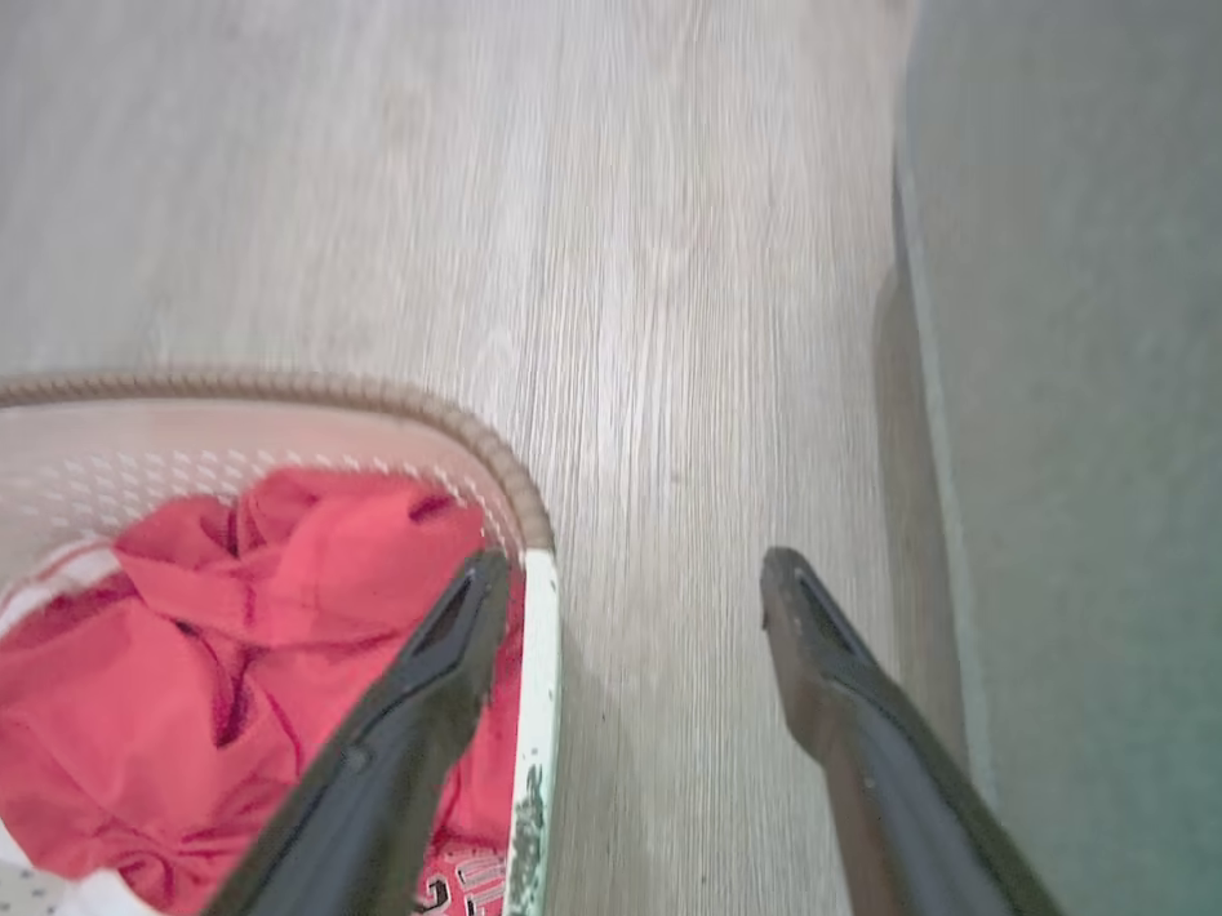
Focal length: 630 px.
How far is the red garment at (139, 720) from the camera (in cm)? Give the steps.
Actual size ≈ 20.1 cm
Endpoints: (31, 860), (333, 472)
Apparent size = √((333 − 31)² + (860 − 472)²) = 492 px
Distance = focal length × actual size ÷ apparent size = 630 × 20.1 ÷ 492 = 25.7 cm
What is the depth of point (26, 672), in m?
0.268
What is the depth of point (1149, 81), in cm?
13.0
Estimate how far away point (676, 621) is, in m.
0.331
